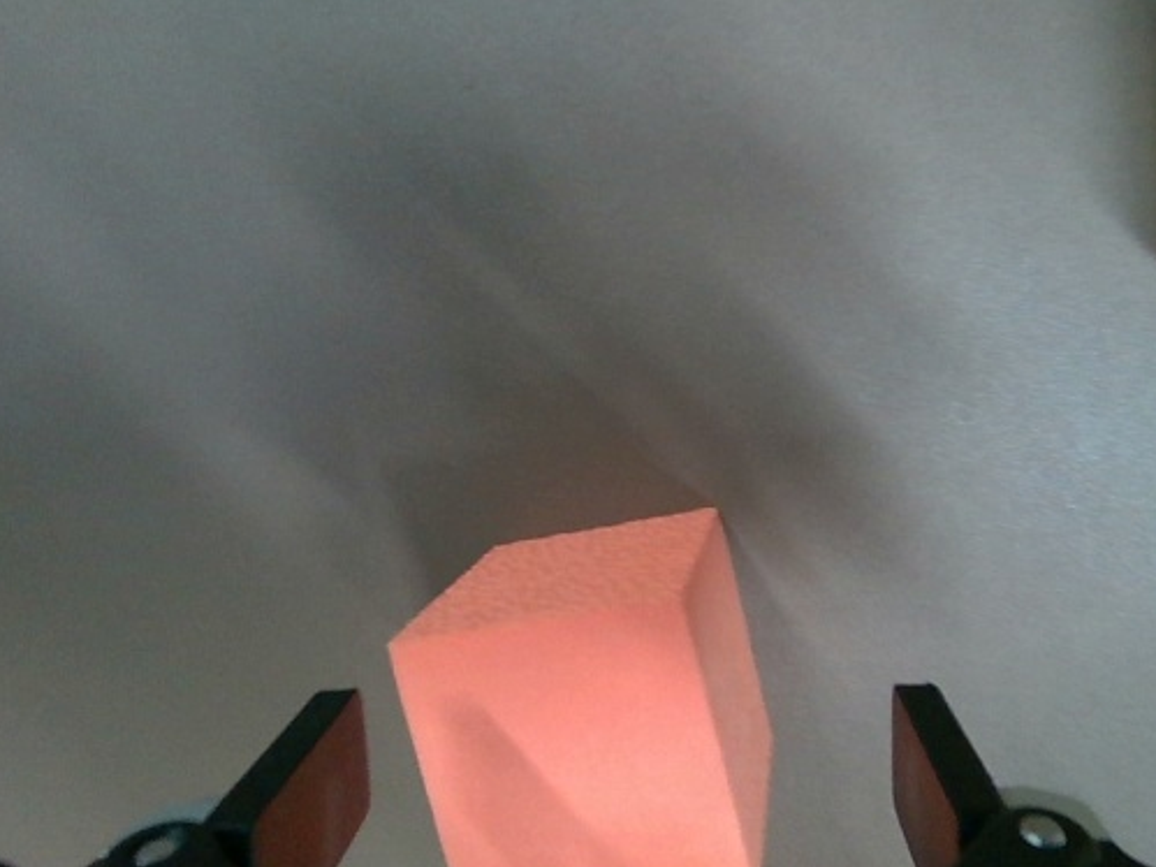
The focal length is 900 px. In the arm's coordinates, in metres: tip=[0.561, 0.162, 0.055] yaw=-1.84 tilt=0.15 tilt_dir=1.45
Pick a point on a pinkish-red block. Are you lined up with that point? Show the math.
Pinkish-red block: pixel (580, 691)
Spot straight below the gripper: (632, 698)
Error right in the picture: about -0.009 m
Error up in the picture: about 0.003 m
Picture right, in the arm's axes = (cos(yaw), sin(yaw)) = (cos(-1.84), sin(-1.84)) = (-0.266, -0.964)
Picture up, in the arm's axes = (-sin(yaw), cos(yaw)) = (0.964, -0.266)
Move = error right * picture right + error up * picture up = -0.009 * (-0.266, -0.964) + 0.003 * (0.964, -0.266) = (0.005, 0.008) m
Target = tip + move = (0.561, 0.162) + (0.005, 0.008) = (0.566, 0.170) m
Length of the move = sqrt(0.005^2 + 0.008^2) = 0.009 m
Lined up (within 0.02 m)? 0.009 < 0.02, so yes
